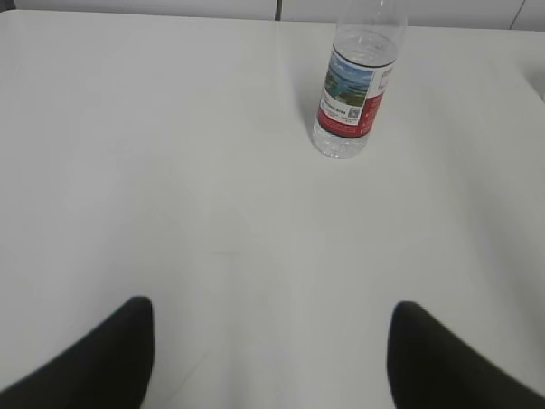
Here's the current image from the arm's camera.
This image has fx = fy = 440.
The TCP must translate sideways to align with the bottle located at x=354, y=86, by 8 centimetres right.
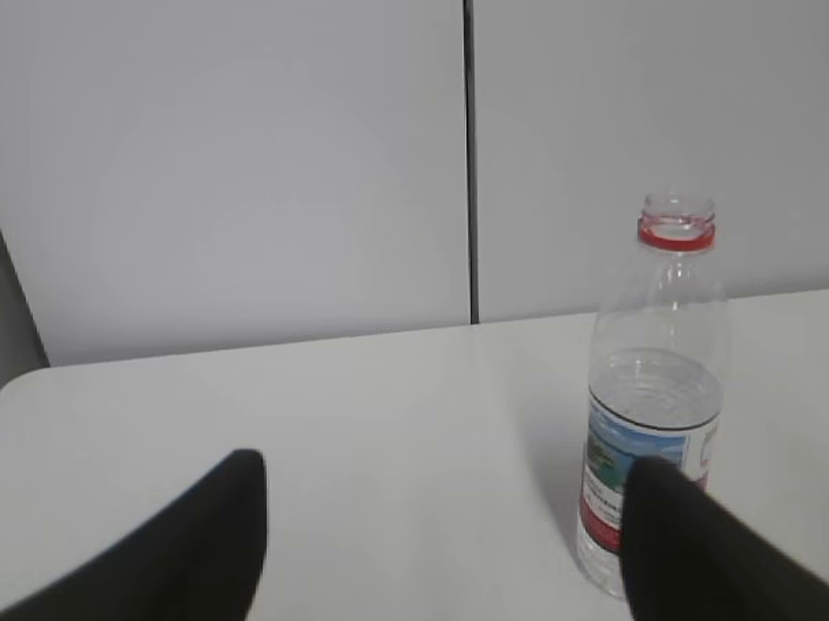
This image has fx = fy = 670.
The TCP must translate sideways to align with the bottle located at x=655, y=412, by 9 centimetres right.
